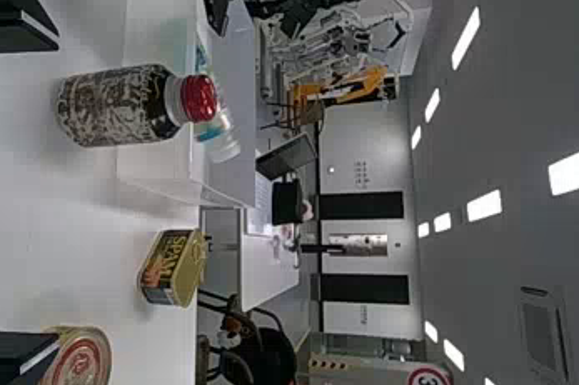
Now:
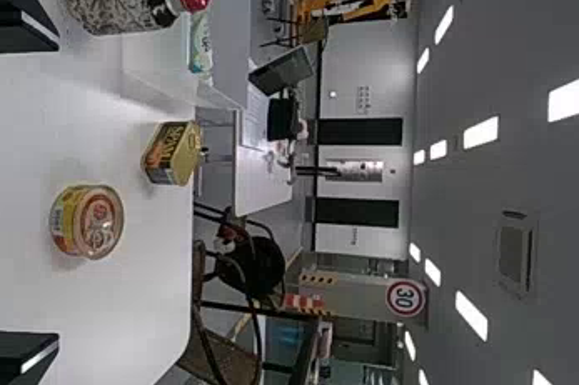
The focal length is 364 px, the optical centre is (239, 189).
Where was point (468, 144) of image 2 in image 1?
[472, 216]
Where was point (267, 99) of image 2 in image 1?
[271, 183]
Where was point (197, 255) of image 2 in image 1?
[200, 354]
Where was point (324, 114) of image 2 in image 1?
[324, 189]
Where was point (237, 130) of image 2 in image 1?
[242, 220]
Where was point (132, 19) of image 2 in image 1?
[129, 132]
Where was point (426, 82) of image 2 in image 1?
[421, 156]
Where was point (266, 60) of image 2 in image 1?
[268, 145]
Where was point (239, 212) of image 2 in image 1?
[246, 304]
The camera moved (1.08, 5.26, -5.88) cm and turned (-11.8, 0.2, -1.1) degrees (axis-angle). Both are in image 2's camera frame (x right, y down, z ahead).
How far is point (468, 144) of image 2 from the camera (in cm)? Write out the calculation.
In image 1: (472, 216)
Lens distortion: small
With the camera's turn undone = (472, 216) rotated by (11.8, -0.2, 1.1) degrees = (471, 145)
Parallax in x = 471 - 468 = 3 px, too small to triangulate
Depth by eye: about 507.1 cm
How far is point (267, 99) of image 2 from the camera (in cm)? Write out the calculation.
In image 1: (271, 183)
Lens distortion: small
With the camera's turn undone = (271, 183) rotated by (11.8, -0.2, 1.1) degrees = (271, 107)
Parallax in y = 107 - 99 = 8 px, too small to triangulate
Depth by eye: about 164.7 cm
